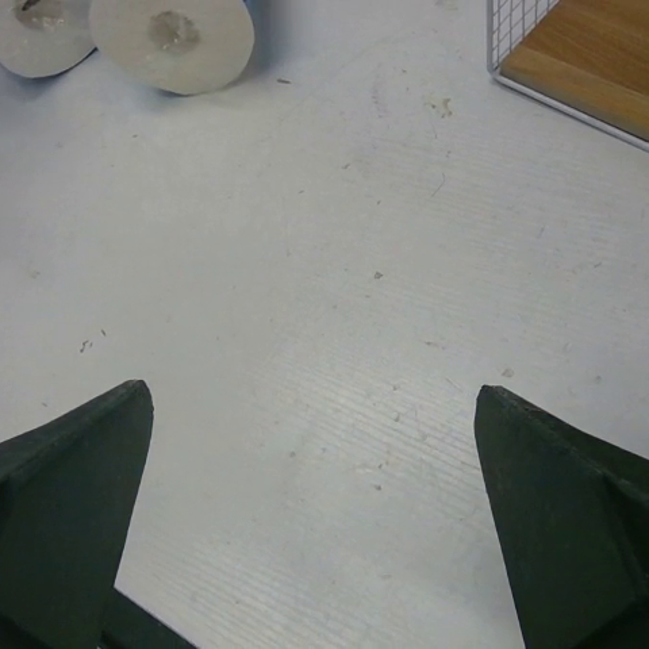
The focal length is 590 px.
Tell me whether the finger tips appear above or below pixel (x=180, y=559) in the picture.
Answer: Above
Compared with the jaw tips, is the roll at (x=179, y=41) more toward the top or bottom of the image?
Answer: Top
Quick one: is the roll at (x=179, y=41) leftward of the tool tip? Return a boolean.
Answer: True
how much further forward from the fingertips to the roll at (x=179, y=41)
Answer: 33.1 centimetres
